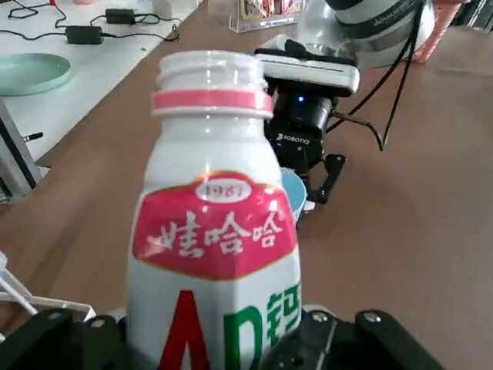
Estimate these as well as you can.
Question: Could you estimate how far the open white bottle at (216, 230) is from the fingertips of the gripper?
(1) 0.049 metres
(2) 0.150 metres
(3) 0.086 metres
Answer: (3)

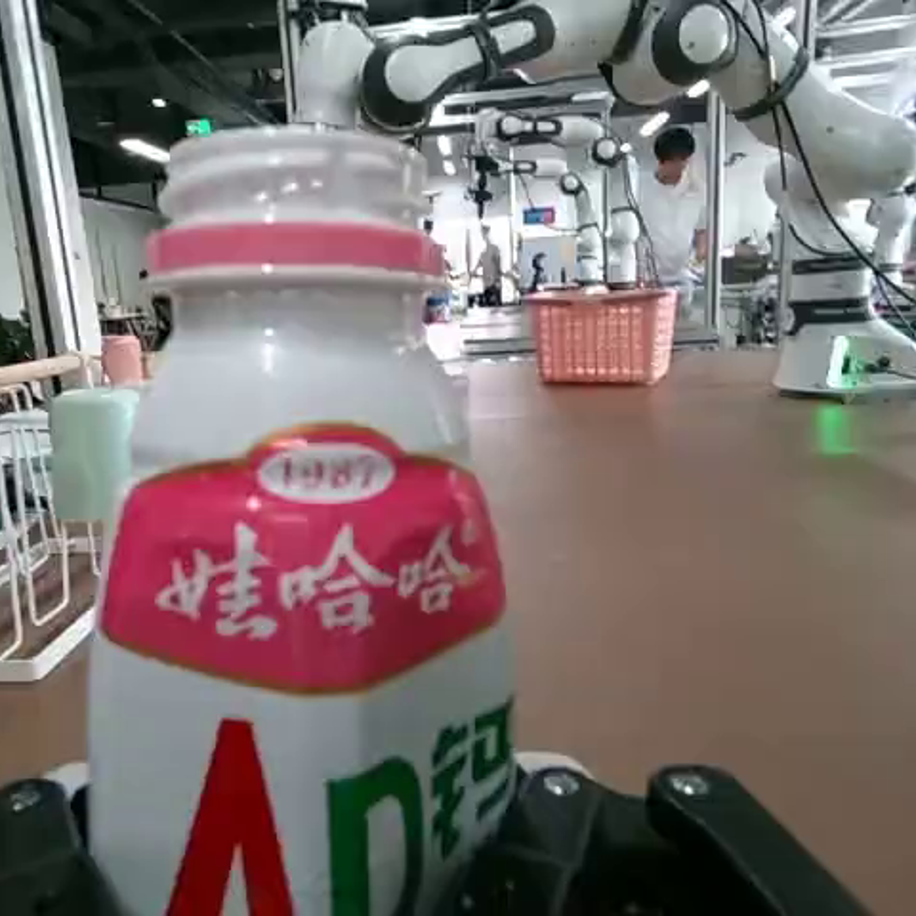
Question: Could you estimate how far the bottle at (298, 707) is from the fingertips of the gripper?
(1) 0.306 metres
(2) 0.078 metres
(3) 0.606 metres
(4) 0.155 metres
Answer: (2)

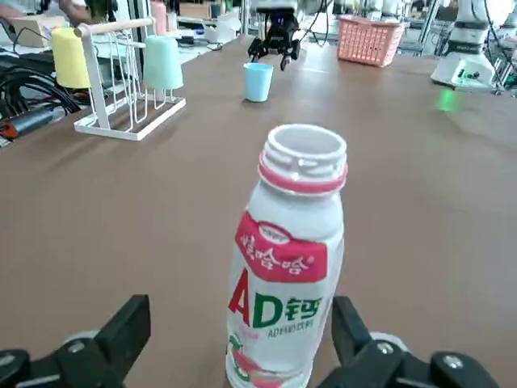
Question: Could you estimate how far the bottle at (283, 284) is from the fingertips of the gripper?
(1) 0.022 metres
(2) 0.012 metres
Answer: (1)

